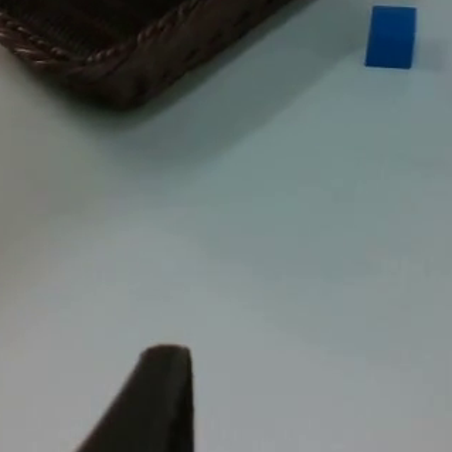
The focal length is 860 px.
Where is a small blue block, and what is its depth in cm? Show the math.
Pixel: (391, 40)
Edge pixels: (389, 66), (393, 7)
Size in pixels = √((393 - 389)² + (66 - 7)²) = 59 px
Real size ≈ 3.8 cm
Depth = focal length × real size / size in pixels = 860 × 3.8 / 59 = 55.4 cm
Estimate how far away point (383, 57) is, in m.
0.559
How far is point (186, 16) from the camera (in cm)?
50.2
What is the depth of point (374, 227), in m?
0.480
